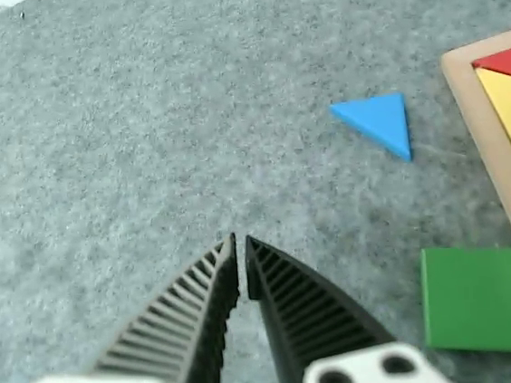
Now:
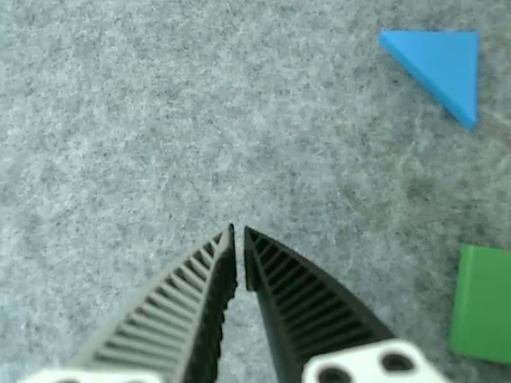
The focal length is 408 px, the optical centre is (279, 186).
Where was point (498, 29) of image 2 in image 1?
[421, 89]
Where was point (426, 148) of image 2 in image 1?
[377, 182]
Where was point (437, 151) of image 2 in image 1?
[389, 184]
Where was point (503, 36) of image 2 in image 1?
[426, 93]
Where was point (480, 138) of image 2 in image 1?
[423, 168]
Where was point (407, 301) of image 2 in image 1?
[384, 311]
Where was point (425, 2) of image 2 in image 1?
[363, 82]
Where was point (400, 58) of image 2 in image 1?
[347, 121]
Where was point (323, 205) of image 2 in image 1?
[304, 241]
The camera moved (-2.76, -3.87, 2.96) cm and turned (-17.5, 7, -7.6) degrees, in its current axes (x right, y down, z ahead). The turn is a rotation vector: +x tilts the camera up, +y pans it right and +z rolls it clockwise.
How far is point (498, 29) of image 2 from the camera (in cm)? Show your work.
Match in image 1: (421, 89)
Lens distortion: small
Corrected for the turn = (421, 89) rotated by (17.5, -7, 7.6) degrees = (402, -31)
Shift in x = 402 - 498 = -96 px
Pixels from centre = 402 - 279 = 123 px
Depth = (focal length * move right - pixels from centre * move ahead) / shift = (408 * (-2.76) - 123 * 2.96) / (-96) = (-1126.08 - 364.08) / (-96) = -1490.16 / (-96) = 15.5 cm
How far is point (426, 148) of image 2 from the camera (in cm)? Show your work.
Match in image 1: (377, 182)
Lens distortion: small
Corrected for the turn = (377, 182) rotated by (17.5, -7, 7.6) degrees = (337, 65)
Shift in x = 337 - 426 = -89 px
Pixels from centre = 337 - 279 = 58 px
Depth = (focal length * move right - pixels from centre * move ahead) / shift = (408 * (-2.76) - 58 * 2.96) / (-89) = (-1126.08 - 171.68) / (-89) = -1297.76 / (-89) = 14.6 cm
